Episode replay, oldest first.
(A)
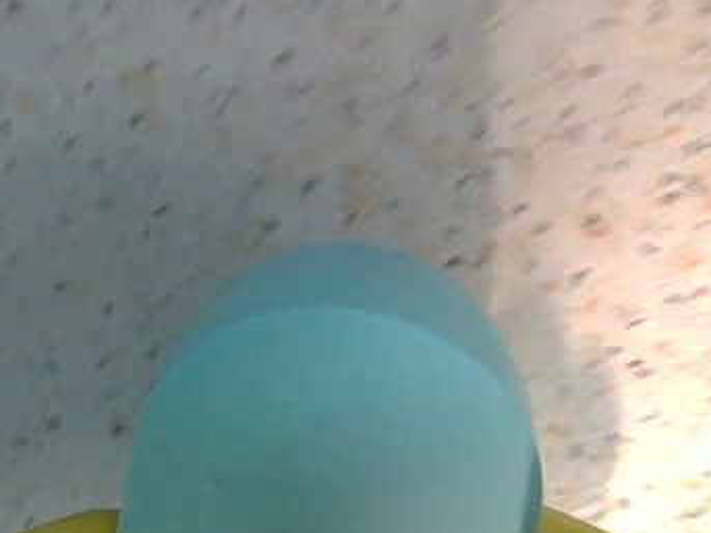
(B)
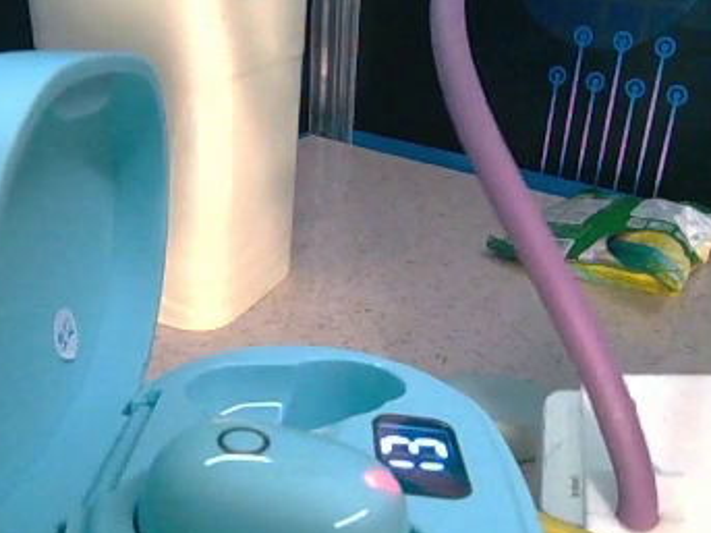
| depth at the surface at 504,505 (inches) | 2.8 |
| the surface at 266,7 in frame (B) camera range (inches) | 17.2 |
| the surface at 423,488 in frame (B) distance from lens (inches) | 2.8 |
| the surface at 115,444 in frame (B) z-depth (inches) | 3.0 |
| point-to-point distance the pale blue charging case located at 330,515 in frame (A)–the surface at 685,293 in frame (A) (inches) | 3.3 |
